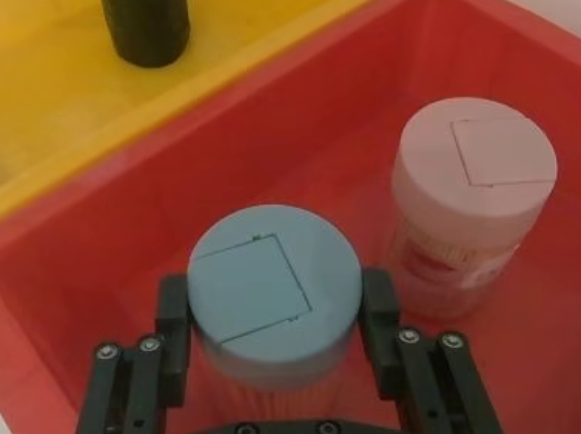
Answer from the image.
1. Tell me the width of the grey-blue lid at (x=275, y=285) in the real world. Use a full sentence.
The grey-blue lid at (x=275, y=285) has a width of 4.5 centimetres.
